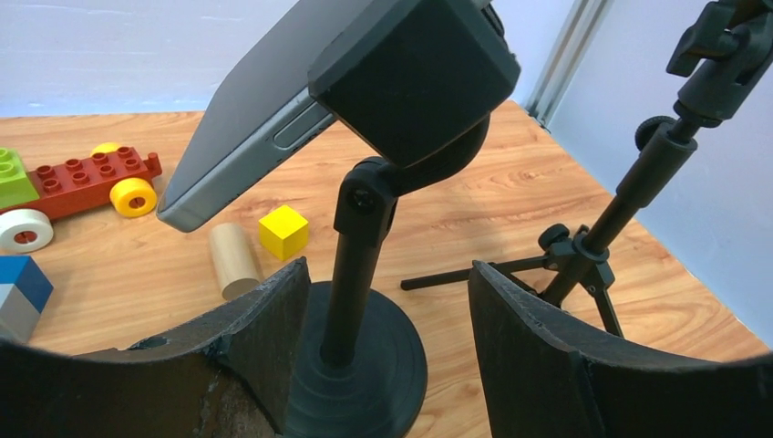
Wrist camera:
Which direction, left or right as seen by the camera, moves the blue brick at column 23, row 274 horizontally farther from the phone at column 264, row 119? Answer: Left
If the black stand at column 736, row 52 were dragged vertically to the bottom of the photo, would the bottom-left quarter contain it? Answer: No
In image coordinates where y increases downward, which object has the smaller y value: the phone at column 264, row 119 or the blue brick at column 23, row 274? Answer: The phone
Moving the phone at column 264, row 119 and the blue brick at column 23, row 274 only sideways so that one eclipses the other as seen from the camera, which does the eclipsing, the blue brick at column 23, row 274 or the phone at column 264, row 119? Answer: The phone
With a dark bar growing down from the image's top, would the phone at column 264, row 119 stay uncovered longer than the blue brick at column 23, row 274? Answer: No
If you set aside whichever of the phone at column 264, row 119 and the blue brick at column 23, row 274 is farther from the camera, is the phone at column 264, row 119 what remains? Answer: Yes
